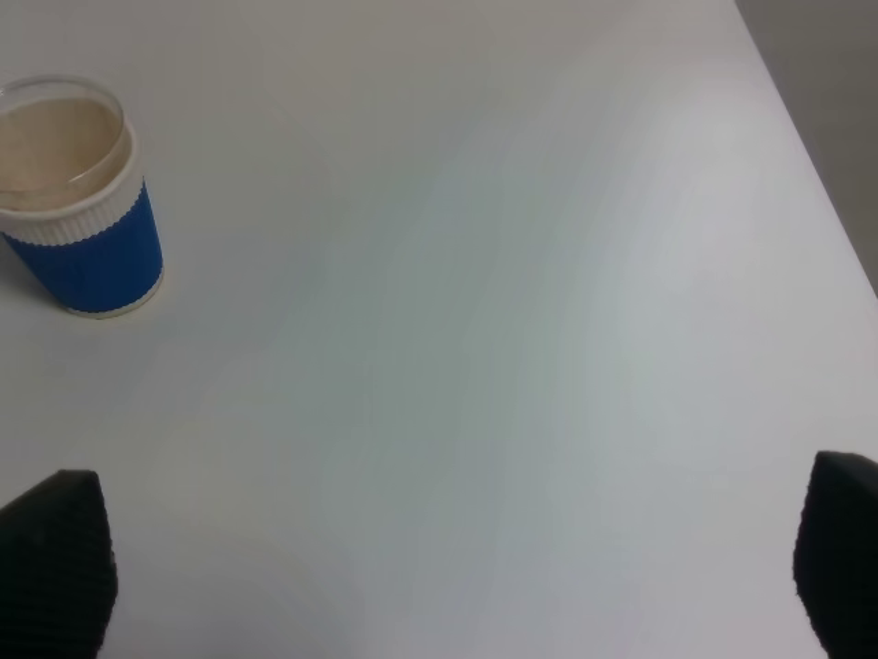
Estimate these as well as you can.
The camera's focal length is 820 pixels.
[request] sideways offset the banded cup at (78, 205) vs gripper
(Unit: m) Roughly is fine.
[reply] Should be 0.15 m left.
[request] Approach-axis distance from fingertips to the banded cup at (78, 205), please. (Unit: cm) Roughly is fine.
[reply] Around 24 cm to go.
